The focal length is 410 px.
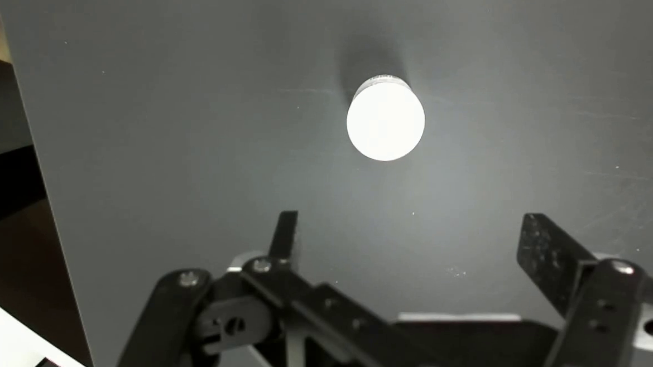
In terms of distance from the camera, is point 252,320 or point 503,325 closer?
point 503,325

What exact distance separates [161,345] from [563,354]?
3.07 inches

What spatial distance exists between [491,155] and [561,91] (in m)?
0.077

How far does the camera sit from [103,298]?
18.99 inches

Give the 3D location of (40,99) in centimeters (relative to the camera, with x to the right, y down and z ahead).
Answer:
(-27.7, -8.2, 40.3)

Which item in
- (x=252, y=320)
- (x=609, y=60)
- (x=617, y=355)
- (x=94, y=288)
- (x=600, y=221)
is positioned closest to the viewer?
(x=617, y=355)

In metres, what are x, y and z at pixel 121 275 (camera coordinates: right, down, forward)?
(-0.230, 0.103, 0.468)

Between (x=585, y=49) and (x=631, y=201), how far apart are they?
0.487 feet

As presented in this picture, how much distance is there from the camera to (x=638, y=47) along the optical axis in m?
0.325

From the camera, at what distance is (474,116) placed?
1.181 ft

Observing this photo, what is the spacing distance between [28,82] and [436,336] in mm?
455

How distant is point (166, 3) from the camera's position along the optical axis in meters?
0.358

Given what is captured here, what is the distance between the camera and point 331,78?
0.363m

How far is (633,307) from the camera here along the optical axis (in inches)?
3.56

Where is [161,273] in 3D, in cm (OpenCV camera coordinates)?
(-18.4, 10.0, 46.1)

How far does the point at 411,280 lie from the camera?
42.5 centimetres

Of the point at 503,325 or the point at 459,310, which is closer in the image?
the point at 503,325

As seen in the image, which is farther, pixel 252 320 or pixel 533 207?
pixel 533 207

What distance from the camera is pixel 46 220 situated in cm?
131.4

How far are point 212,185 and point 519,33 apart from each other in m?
0.311

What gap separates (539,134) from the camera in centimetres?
35.8

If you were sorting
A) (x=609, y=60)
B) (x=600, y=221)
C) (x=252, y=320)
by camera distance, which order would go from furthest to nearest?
(x=600, y=221) → (x=609, y=60) → (x=252, y=320)

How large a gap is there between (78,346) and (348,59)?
3.244 ft
